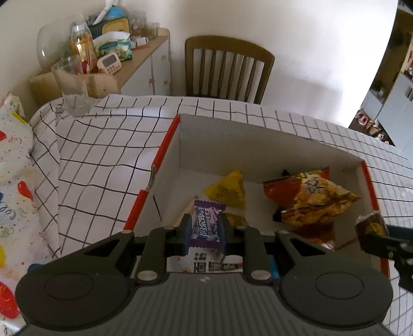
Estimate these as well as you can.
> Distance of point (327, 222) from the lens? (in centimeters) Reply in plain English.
The estimated depth of point (327, 222) from the camera is 18.6 cm.
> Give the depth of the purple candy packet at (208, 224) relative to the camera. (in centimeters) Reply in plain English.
The distance between the lens and the purple candy packet at (208, 224) is 15.4 cm.
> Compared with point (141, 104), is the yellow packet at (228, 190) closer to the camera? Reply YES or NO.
YES
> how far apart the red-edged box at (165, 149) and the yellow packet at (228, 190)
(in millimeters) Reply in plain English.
The real-world distance between the red-edged box at (165, 149) and the yellow packet at (228, 190) is approximately 99 mm.
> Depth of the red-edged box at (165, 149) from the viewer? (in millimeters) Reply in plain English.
From the lens, the red-edged box at (165, 149) is about 198 mm away.
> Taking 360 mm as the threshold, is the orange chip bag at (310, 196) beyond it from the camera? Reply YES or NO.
NO
